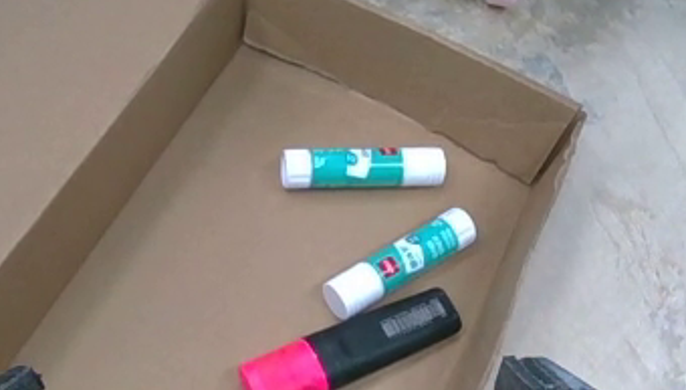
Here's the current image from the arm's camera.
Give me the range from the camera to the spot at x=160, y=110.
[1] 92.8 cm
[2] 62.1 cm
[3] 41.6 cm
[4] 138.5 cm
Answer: 3
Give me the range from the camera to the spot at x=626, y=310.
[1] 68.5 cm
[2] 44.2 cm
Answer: 2
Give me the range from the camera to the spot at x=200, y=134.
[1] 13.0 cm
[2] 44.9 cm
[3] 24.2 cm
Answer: 2
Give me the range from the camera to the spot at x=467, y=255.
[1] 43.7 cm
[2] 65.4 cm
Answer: 1
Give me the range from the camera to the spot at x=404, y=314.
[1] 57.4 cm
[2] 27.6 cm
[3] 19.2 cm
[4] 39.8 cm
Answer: 4
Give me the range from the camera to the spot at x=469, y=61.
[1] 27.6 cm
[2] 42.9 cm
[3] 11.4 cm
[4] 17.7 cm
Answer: 2
